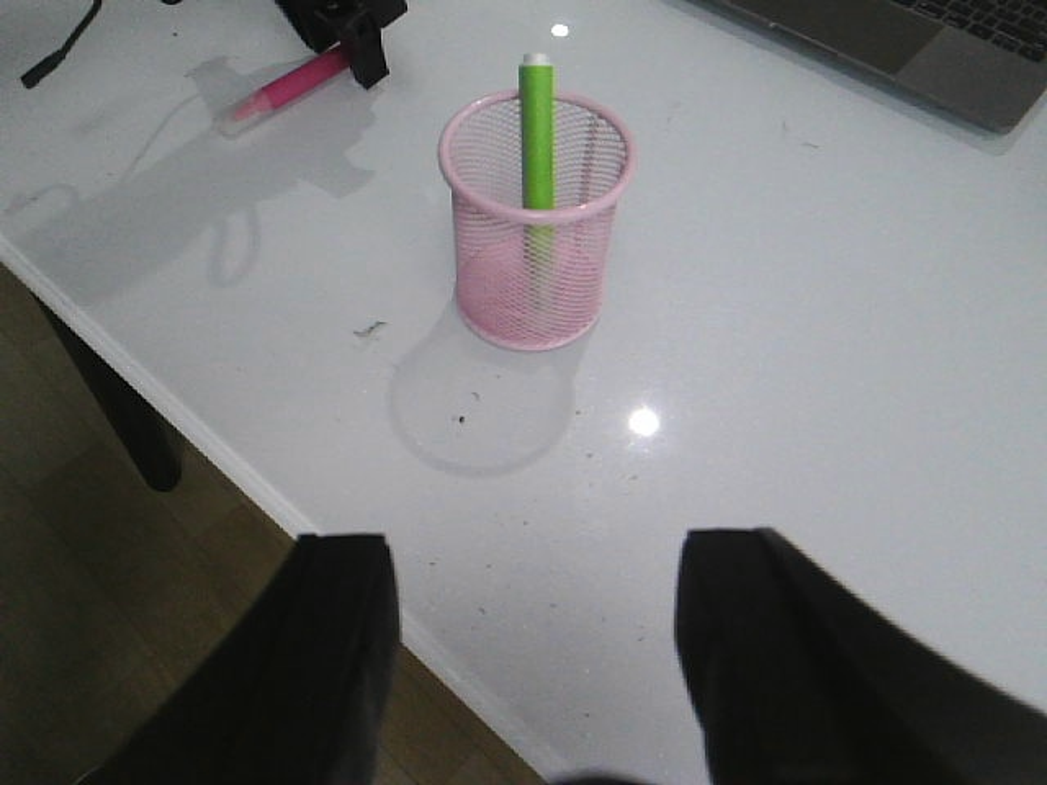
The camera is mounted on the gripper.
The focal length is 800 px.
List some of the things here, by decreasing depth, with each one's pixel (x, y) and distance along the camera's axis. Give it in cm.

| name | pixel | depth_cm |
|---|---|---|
| gray laptop | [984, 62] | 56.7 |
| pink mesh cup | [527, 278] | 37.6 |
| green marker | [535, 71] | 36.5 |

